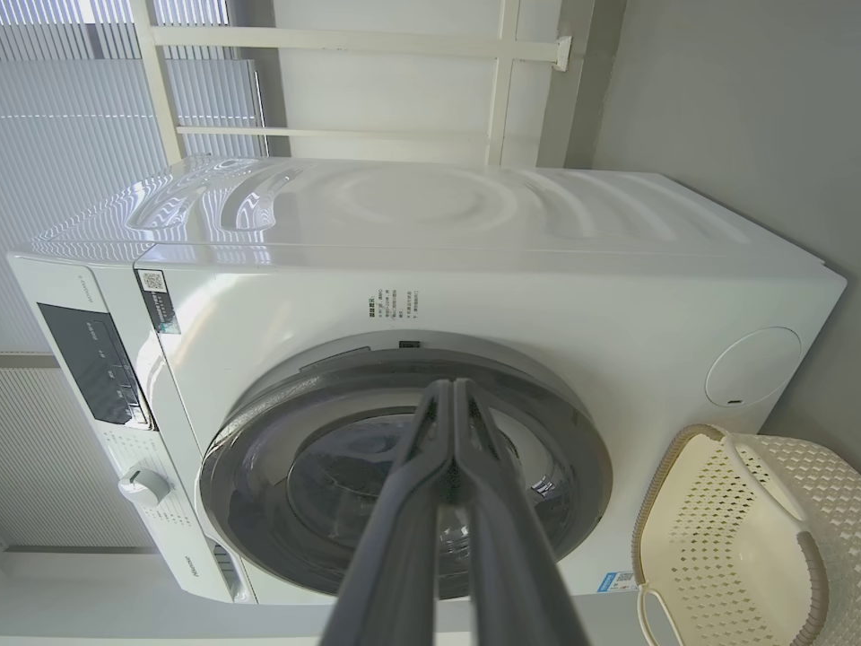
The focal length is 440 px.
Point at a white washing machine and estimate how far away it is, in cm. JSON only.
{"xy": [262, 297], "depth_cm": 37.2}
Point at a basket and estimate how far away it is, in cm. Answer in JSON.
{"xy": [780, 557], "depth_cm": 51.3}
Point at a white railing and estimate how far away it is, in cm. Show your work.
Pixel: (500, 48)
Edges: (148, 82), (510, 82)
Apparent size = 510 − 148 = 362 px
True size ≈ 75.6 cm
Depth = focal length × true size ÷ apparent size = 440 × 75.6 ÷ 362 = 91.9 cm
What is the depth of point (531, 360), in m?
0.41
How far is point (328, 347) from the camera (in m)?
0.40
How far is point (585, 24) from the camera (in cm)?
88.7
